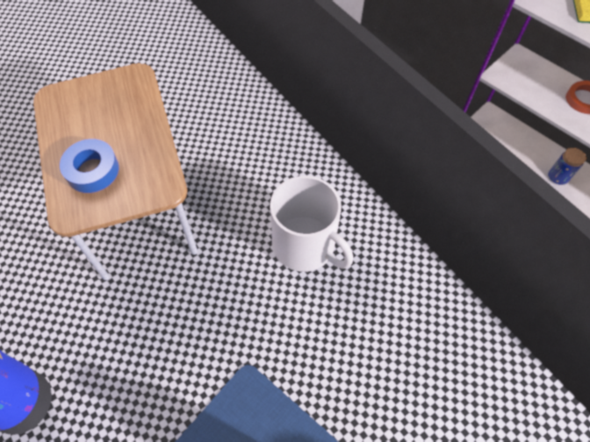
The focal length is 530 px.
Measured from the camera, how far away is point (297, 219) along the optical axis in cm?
75.1

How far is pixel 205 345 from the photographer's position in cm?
66.5

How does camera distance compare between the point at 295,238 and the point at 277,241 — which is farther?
the point at 277,241

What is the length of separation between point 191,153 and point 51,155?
0.796 feet

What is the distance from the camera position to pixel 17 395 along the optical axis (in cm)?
54.9

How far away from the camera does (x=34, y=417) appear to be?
598 mm

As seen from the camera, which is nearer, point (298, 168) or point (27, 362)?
point (27, 362)

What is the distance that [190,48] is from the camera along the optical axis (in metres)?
0.92

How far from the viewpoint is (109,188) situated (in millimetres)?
583

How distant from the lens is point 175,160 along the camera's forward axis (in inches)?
23.71

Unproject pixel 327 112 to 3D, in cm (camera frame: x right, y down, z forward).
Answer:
(5.4, -18.3, 90.3)

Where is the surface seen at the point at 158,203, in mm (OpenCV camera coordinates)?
(-150, -20, 575)

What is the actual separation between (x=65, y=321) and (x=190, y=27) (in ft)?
1.84

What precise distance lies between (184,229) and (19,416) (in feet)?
0.92

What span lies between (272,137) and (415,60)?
1443 mm

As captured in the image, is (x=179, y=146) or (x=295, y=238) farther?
(x=179, y=146)

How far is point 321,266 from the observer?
0.72 m
